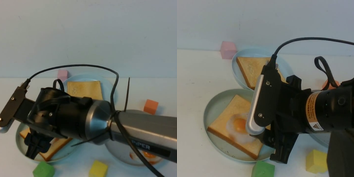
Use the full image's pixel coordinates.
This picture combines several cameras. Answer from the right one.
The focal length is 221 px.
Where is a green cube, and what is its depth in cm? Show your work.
Pixel: (262, 170)
Opposite edges: (252, 168), (274, 168)
Span in the image = 274 - 252 = 22 px
Physical span ≈ 4.2 cm
Distance = focal length * physical span / span in the image = 221 * 4.2 / 22 = 42.2 cm
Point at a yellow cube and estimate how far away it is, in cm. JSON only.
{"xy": [316, 161], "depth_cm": 45.5}
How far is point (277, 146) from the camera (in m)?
0.339
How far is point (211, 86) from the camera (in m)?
0.553
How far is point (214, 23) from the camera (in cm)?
57.8
